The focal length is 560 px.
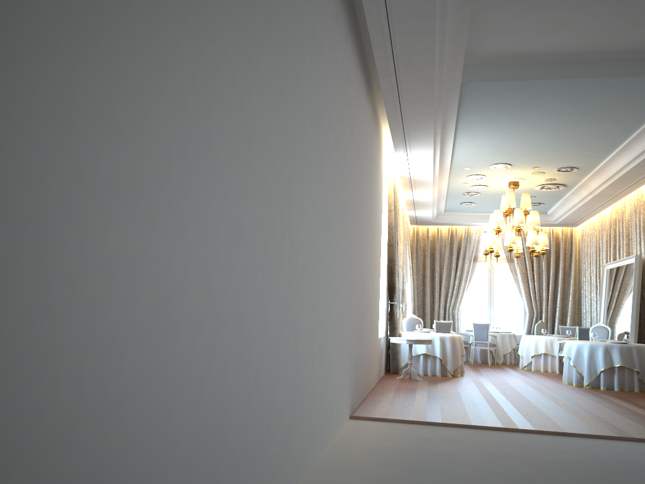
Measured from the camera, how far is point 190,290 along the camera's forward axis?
6.93 ft

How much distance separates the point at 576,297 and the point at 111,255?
17.3 metres

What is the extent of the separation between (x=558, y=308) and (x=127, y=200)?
16.9 m

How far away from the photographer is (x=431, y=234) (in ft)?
58.5

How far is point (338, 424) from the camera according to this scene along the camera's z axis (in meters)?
5.65

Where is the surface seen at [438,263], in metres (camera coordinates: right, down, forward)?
(3.61, 0.66, 17.45)

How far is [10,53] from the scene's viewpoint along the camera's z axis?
47.0 inches

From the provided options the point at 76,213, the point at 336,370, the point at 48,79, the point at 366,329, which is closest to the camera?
the point at 48,79

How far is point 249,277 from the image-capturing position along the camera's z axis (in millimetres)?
2790

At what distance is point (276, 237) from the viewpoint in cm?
326

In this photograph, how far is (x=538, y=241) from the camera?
11.8 meters

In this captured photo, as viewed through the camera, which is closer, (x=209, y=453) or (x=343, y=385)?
(x=209, y=453)

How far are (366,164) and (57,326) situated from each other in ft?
21.3

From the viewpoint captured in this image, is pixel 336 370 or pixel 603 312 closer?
pixel 336 370

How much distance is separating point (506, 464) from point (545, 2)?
4.69 meters

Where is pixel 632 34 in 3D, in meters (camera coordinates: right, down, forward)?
(3.64, -2.44, 6.56)

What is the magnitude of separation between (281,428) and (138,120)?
2347 mm

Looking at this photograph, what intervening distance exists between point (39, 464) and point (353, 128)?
5.44m

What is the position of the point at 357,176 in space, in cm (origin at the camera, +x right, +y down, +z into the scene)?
(42, -79, 673)

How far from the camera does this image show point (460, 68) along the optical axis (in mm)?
6993

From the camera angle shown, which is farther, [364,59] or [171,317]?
[364,59]

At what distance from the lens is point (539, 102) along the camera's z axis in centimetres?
809

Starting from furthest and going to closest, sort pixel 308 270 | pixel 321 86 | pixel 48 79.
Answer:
pixel 321 86 > pixel 308 270 > pixel 48 79
